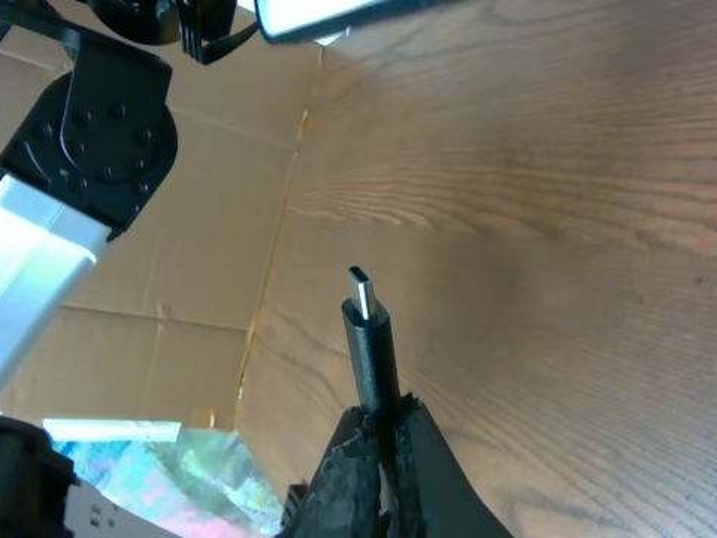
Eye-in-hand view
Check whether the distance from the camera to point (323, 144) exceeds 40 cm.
Yes
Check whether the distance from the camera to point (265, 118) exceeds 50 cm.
Yes
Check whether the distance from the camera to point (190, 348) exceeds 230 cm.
No
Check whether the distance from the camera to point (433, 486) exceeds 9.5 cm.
No
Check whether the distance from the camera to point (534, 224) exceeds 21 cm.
Yes
